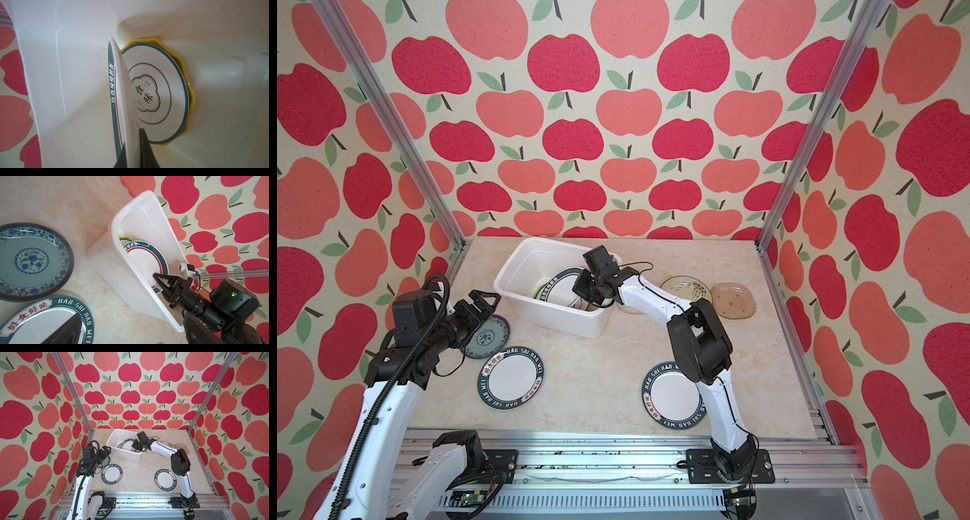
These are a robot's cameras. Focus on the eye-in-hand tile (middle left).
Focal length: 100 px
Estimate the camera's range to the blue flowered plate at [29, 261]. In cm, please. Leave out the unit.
21.8
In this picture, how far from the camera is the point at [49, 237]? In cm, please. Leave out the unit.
24.3
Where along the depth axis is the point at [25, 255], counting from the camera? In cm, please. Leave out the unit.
21.5
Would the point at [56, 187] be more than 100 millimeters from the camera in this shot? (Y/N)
Y
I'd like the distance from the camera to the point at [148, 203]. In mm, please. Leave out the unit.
311
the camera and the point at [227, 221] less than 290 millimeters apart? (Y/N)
N
